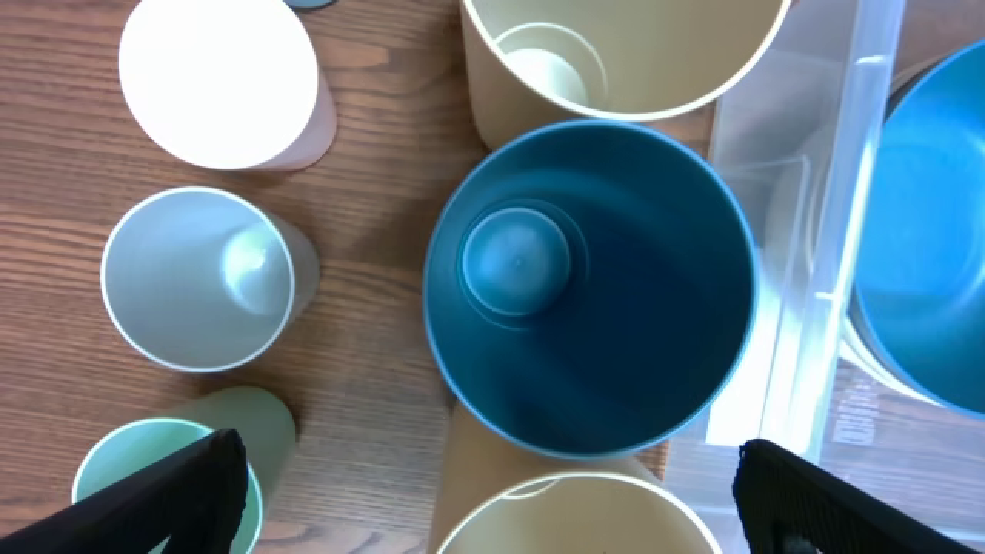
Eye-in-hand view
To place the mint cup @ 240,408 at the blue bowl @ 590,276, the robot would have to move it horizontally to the right in the image.
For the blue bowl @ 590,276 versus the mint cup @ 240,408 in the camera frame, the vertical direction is up.
